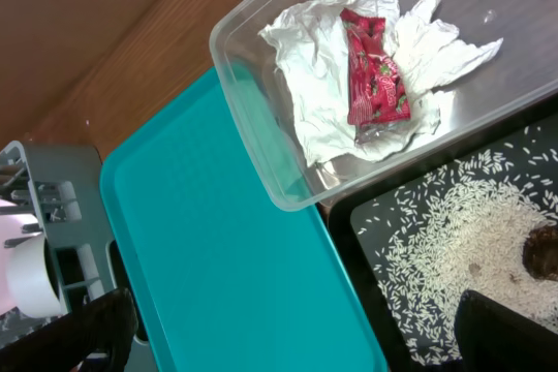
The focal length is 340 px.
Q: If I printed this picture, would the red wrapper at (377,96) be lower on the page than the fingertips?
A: no
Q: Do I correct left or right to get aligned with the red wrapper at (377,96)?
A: right
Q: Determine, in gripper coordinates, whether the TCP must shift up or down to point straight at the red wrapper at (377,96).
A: up
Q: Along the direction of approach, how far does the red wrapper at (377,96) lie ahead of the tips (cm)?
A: approximately 22.2 cm
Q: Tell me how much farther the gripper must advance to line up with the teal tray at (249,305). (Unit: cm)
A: approximately 23.2 cm
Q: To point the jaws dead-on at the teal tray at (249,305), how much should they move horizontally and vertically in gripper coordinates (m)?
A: left: 0.054 m and down: 0.226 m
